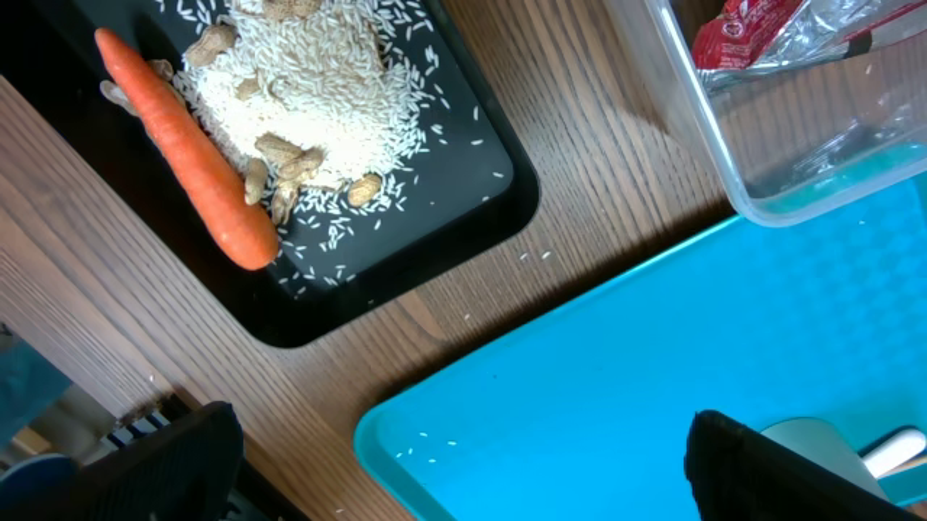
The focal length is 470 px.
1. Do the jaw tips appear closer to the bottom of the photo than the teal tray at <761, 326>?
yes
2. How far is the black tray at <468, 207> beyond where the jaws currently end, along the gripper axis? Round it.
~8 inches
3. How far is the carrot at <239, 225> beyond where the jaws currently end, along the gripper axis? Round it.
~7 inches
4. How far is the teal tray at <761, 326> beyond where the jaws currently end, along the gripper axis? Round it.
~7 inches
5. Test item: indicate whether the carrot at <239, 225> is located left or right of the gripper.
left
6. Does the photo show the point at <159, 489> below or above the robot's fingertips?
below
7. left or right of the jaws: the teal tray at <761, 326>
right
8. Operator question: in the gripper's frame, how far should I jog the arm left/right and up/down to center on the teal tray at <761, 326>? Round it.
8 inches to the right, 4 inches down
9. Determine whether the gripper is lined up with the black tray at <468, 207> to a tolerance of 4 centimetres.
yes
